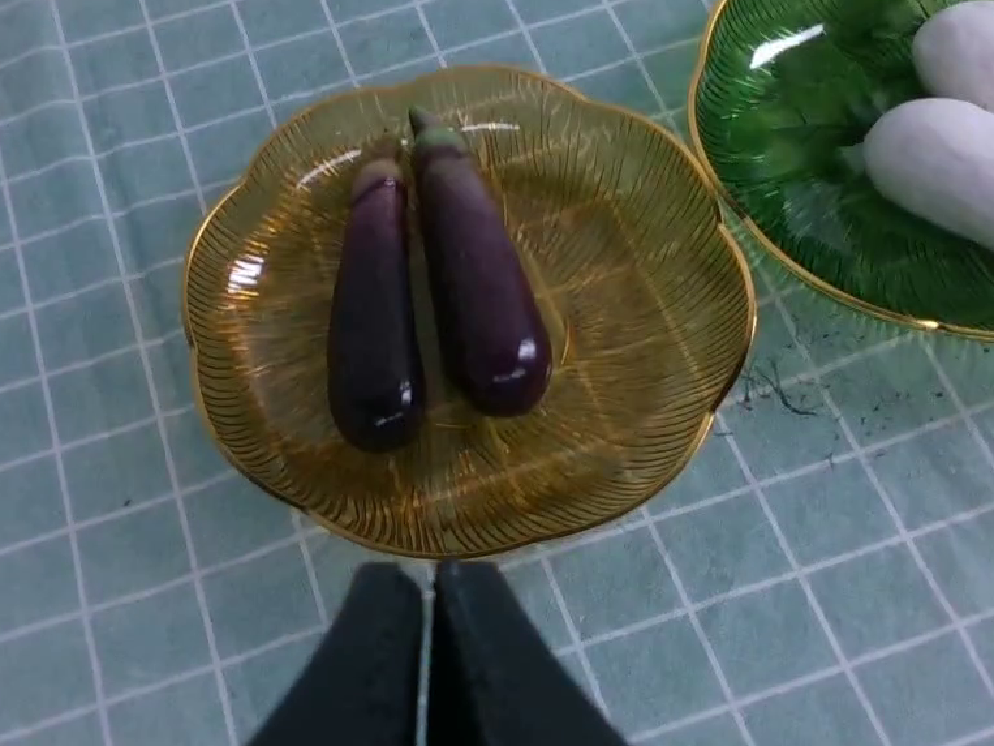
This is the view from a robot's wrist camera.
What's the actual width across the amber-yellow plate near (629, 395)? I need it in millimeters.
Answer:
246 millimeters
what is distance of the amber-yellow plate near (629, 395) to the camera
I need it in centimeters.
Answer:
52.0 centimeters
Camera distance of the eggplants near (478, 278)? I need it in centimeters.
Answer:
50.4 centimeters
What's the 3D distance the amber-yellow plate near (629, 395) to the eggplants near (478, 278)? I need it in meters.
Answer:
0.086 meters
